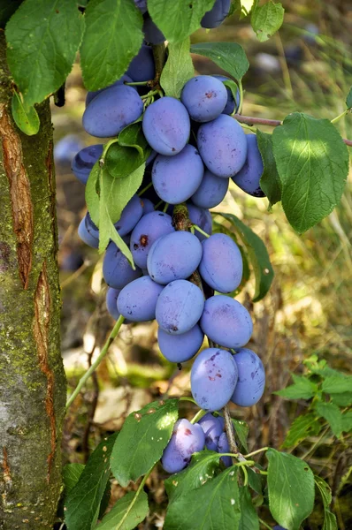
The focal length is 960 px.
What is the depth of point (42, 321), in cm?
67.5
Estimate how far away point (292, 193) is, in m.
0.633
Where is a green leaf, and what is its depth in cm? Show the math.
Position in the image: (309, 168)
Edge pixels: (305, 114), (311, 226)
Size in pixels = √((311 − 305)² + (226 − 114)²) = 112 px
Actual size ≈ 7.5 cm
Depth = focal length × actual size / size in pixels = 960 × 7.5 / 112 = 64.3 cm
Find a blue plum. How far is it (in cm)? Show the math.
Position in the image: (222, 146)
Edge pixels: (217, 117), (228, 177)
Size in pixels = √((228 − 217)² + (177 − 117)²) = 61 px
Actual size ≈ 4.0 cm
Depth = focal length × actual size / size in pixels = 960 × 4.0 / 61 = 63.0 cm
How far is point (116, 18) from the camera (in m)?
0.575
